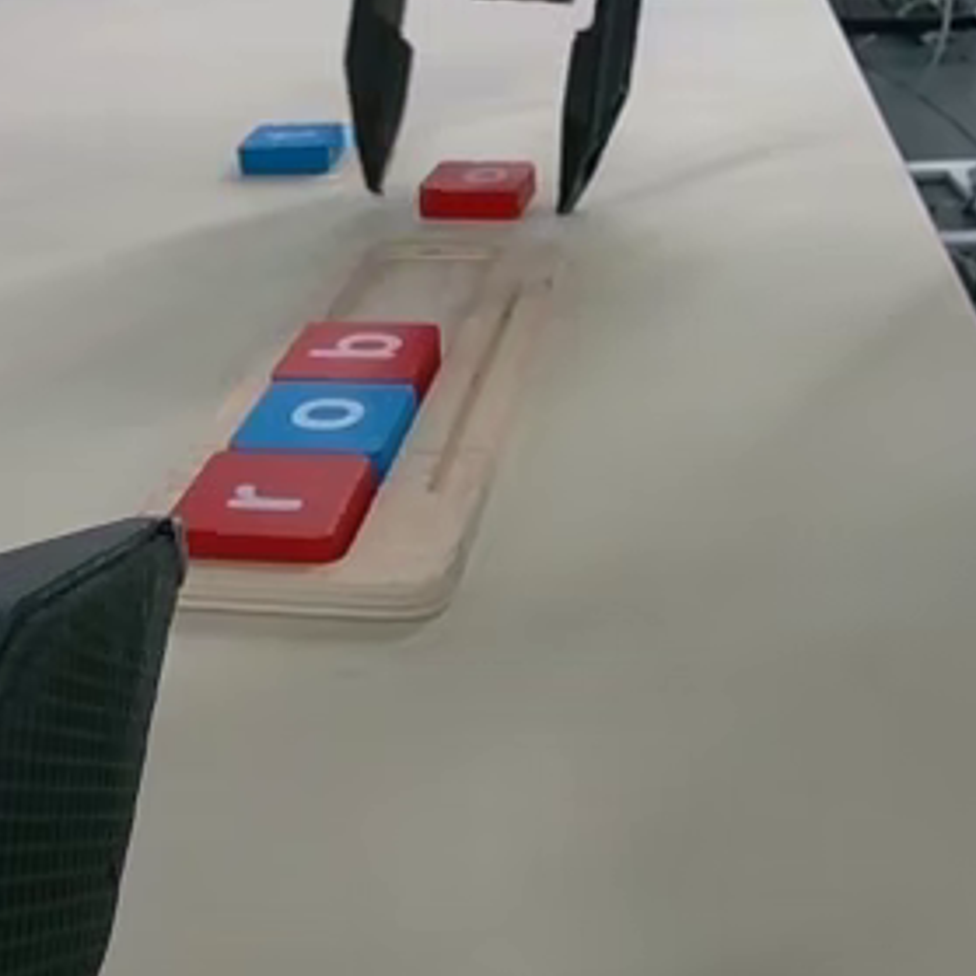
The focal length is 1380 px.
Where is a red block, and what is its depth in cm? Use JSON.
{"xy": [253, 508], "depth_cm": 22.4}
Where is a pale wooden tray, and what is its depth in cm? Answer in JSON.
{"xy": [477, 281], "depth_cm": 32.7}
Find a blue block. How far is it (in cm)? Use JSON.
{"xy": [299, 414], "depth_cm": 25.4}
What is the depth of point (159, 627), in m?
0.099
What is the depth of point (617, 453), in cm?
26.2
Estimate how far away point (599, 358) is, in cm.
29.6
